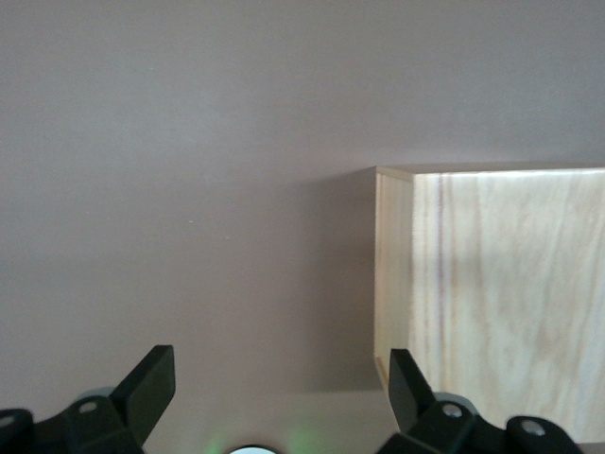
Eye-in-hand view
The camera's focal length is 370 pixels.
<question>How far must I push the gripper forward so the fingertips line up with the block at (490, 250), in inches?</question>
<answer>~9 inches</answer>
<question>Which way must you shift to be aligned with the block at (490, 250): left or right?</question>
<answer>Right</answer>
